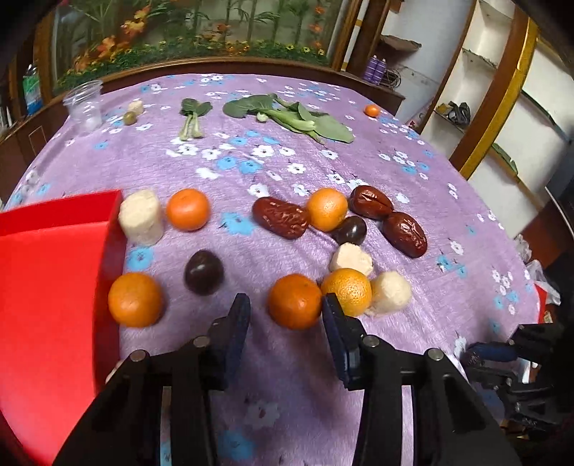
the green olive at 130,117/the lone small orange at 372,110 closer to camera: green olive
depth reading for the spot at 340,278 (cm): 12.7
the spot at 344,240 depth estimate (cm): 16.7
